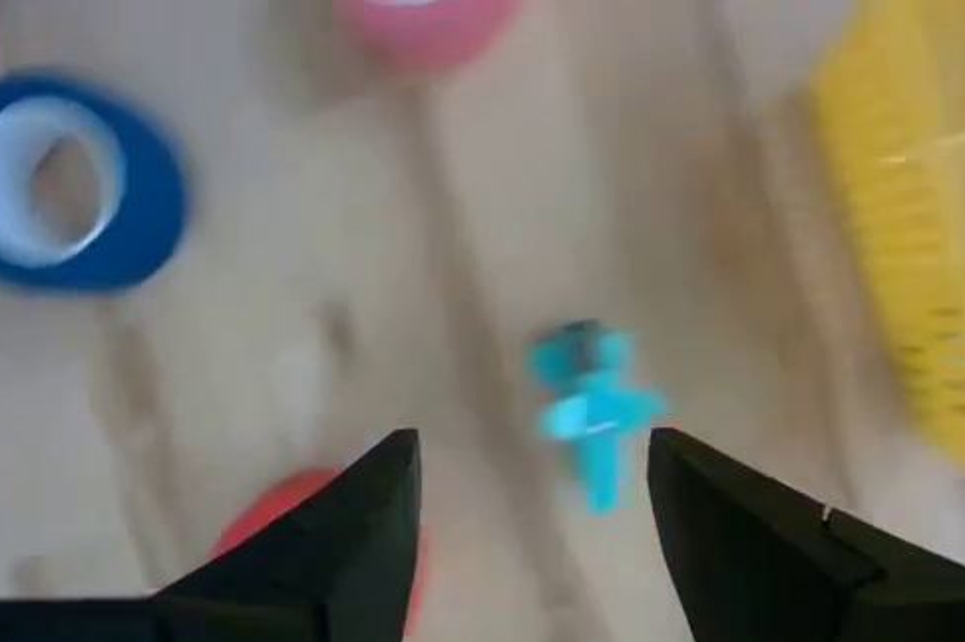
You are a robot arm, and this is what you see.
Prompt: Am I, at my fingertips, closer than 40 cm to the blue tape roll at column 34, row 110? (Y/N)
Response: Y

